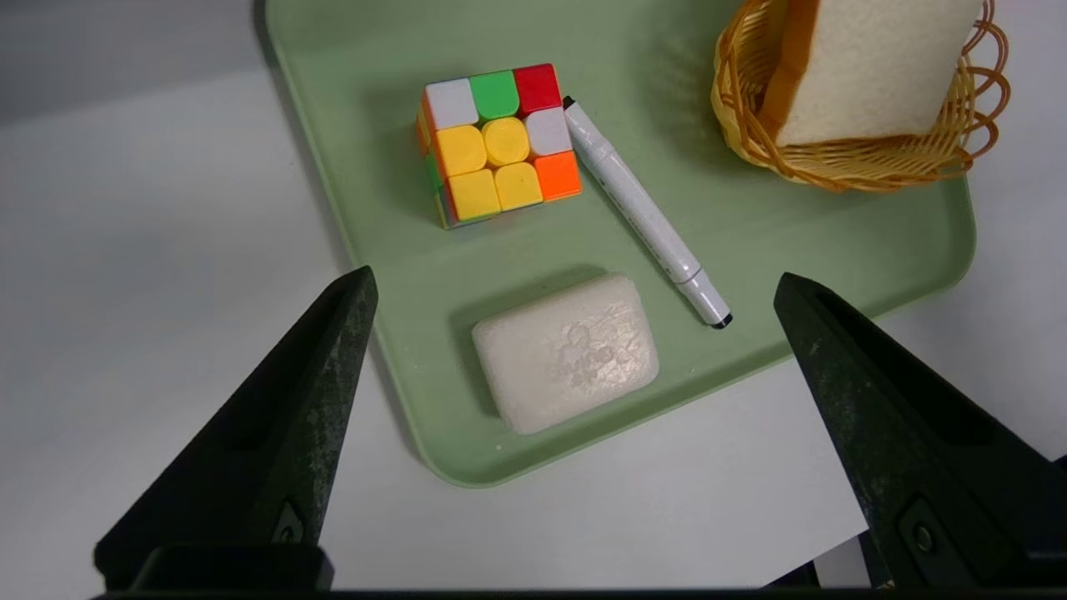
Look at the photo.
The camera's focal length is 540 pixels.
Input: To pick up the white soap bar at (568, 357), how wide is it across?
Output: roughly 0.060 m
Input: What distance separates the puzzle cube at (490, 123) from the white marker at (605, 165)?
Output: roughly 0.080 m
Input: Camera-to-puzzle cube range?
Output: roughly 0.219 m
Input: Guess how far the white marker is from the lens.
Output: roughly 0.277 m
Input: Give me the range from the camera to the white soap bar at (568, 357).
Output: roughly 0.263 m
